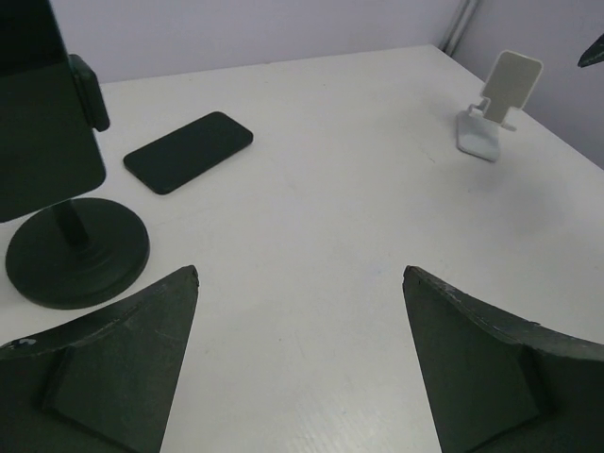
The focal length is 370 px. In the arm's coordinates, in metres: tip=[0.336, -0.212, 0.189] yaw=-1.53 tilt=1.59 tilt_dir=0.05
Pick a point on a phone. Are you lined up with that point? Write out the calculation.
Phone: pixel (176, 158)
Going straight down, the gripper lands at: (259, 401)
Error right in the picture ≈ -0.116 m
Error up in the picture ≈ 0.250 m
Picture right, in the arm's axes = (cos(yaw), sin(yaw)) = (cos(-1.53), sin(-1.53)) = (0.041, -0.999)
Picture up, in the arm's axes = (-sin(yaw), cos(yaw)) = (0.999, 0.041)
Move = error right * picture right + error up * picture up = -0.116 * (0.041, -0.999) + 0.250 * (0.999, 0.041) = (0.245, 0.126) m
Target = tip + move = (0.336, -0.212) + (0.245, 0.126) = (0.581, -0.086) m
Distance to move = sqrt(0.245^2 + 0.126^2) = 0.276 m
Lined up (within 0.02 m)? 0.276 >= 0.02, so no
